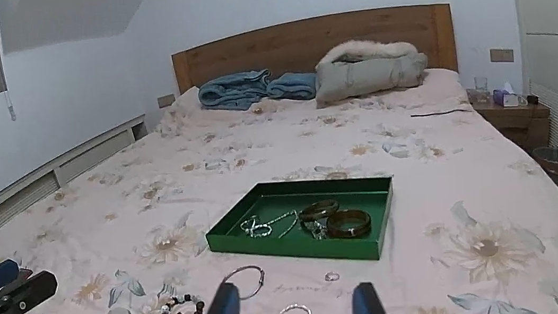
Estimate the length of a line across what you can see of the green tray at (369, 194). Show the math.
True span ≈ 30.7 cm
Opposite edges: (221, 218), (387, 218)
Span in pixels = 387 - 221 = 166 px
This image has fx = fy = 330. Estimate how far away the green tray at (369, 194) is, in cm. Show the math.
Depth = focal length × true span / span in pixels = 330 × 30.7 / 166 = 61.0 cm
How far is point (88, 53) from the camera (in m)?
1.759
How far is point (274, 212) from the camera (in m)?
0.646
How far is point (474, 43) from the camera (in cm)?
156.3
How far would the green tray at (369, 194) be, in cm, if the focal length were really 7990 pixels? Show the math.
Depth = focal length × true span / span in pixels = 7990 × 30.7 / 166 = 1477.7 cm
